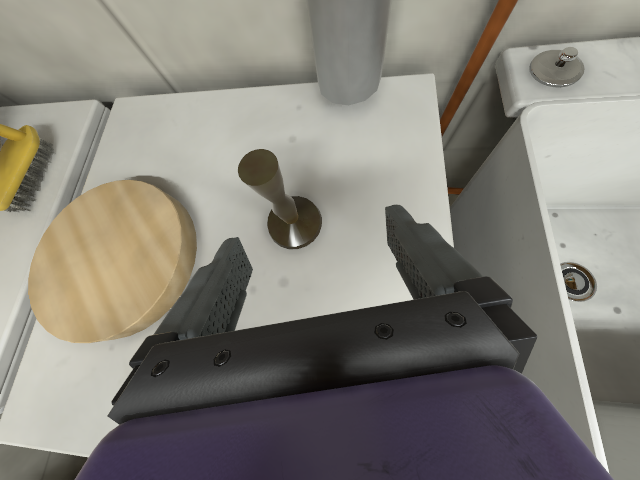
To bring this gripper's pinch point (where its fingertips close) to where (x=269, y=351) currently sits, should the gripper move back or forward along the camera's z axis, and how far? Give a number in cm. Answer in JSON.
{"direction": "back", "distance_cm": 9.3}

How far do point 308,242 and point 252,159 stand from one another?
14.3 centimetres

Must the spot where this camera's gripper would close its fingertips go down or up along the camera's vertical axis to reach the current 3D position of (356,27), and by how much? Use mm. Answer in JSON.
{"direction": "up", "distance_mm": 236}

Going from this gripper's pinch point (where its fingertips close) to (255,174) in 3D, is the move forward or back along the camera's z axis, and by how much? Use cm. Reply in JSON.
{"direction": "forward", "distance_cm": 4.4}

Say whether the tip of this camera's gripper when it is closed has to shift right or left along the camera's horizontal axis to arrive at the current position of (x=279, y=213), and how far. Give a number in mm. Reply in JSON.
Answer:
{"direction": "left", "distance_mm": 44}

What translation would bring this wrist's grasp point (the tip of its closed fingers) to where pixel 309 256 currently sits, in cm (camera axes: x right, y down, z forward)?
(-1.1, 2.3, 16.3)

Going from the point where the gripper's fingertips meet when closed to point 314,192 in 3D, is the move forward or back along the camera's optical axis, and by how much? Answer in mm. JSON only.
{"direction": "forward", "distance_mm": 189}

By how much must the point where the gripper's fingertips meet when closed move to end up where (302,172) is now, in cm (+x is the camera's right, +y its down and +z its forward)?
(-2.3, -10.4, 20.1)

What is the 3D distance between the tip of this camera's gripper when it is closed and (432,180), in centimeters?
25.1

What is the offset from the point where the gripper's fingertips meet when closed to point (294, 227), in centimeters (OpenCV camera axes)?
(-3.1, -1.7, 15.6)

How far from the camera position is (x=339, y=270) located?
306 mm

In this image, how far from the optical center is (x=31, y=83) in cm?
46.9

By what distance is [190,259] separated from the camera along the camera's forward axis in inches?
12.78

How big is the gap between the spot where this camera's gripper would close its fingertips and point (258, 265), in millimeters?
191

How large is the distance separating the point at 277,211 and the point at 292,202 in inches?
0.81

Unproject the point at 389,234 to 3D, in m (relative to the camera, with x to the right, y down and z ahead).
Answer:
(0.043, -0.003, 0.142)

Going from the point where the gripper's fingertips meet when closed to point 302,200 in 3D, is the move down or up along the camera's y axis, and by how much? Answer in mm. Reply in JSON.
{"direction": "up", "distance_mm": 56}

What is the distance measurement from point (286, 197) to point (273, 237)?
0.082m

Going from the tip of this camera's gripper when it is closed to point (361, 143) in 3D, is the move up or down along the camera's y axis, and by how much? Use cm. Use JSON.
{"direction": "up", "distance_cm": 14.9}

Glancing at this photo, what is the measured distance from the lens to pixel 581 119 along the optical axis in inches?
13.51
